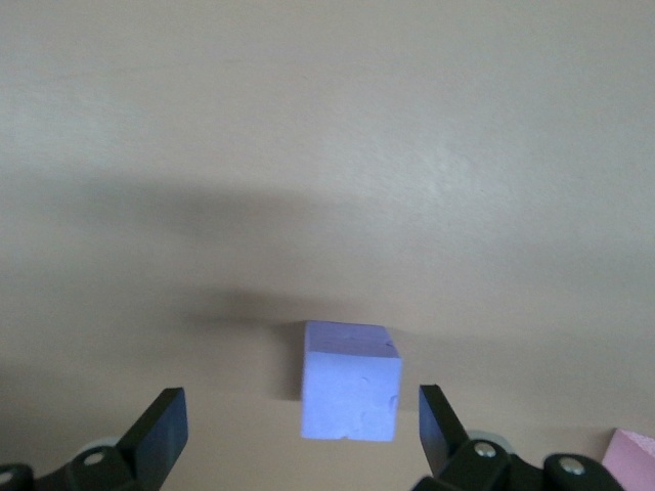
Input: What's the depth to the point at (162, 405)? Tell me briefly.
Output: 132 mm or so.
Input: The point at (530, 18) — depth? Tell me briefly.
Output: It's 267 mm away.
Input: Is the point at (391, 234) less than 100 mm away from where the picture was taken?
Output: No
